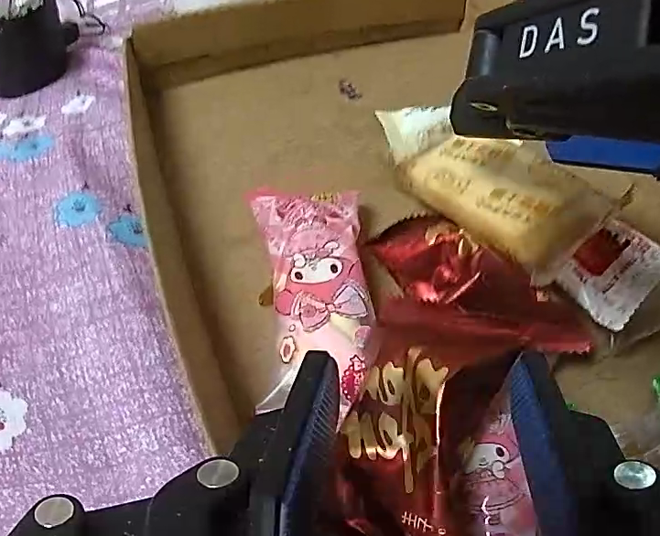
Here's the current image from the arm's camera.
Give the depth of the spot at pixel (133, 453) relative to the camera. A rough figure will do.
That's 16 cm.
How far is the spot at pixel (421, 307) away from the spot at pixel (487, 316)? A rough figure will do.
Roughly 2 cm.
which of the spot at pixel (322, 35) and the spot at pixel (421, 307) does the camera see from farther away
The spot at pixel (322, 35), it's more distant.
How far away from the viewer does the spot at pixel (329, 145) sit? A rough figure will do.
It's about 24 cm away.
Give the depth of the spot at pixel (127, 457) relative to the camera. A rough figure will do.
About 16 cm from the camera.
How far does the camera sit from the spot at pixel (429, 315)? A rough figure will do.
Depth: 14 cm.
Estimate how far from the lens the spot at pixel (487, 316) is. A rough figure will do.
Roughly 15 cm from the viewpoint.
